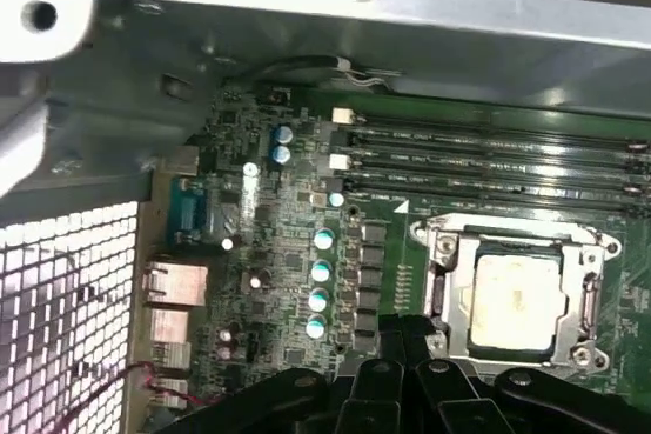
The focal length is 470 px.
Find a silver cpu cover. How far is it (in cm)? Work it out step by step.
Pixel: (514, 284)
Edges: (426, 289), (598, 304)
Size in the image = sqrt((598 - 426)^2 + (304 - 289)^2) = 173 px
Physical size ≈ 8.2 cm
Distance from the camera = focal length * physical size / size in the image = 470 * 8.2 / 173 = 22.3 cm
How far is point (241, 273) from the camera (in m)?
0.221
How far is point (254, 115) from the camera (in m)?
0.220
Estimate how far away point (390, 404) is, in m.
0.095
